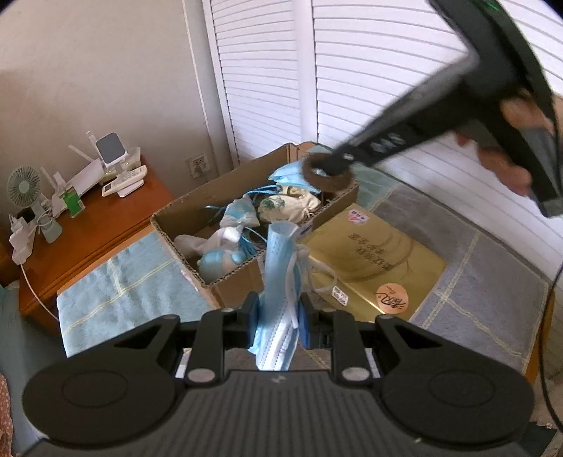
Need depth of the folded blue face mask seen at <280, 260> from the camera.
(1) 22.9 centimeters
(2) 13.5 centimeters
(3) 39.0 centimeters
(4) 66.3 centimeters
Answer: (2)
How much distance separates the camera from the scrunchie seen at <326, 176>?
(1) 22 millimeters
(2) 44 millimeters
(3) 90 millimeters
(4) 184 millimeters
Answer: (4)
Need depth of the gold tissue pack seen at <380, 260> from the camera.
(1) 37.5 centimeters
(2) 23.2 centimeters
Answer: (2)
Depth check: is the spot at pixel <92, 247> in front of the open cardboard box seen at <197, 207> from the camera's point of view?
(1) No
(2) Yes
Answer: (1)
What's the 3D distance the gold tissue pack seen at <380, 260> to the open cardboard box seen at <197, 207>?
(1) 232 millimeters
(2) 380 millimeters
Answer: (1)
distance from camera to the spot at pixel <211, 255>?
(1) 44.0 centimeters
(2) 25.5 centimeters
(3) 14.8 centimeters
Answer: (2)
